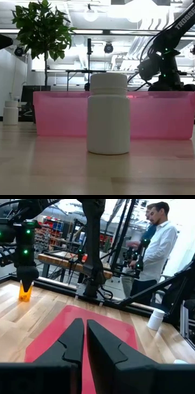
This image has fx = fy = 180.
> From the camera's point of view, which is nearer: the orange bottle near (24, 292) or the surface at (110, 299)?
the orange bottle near (24, 292)
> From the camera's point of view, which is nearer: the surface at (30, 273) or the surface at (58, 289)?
the surface at (30, 273)
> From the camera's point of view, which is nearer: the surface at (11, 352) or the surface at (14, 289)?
the surface at (11, 352)
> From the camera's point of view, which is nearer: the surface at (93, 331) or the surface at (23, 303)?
the surface at (93, 331)
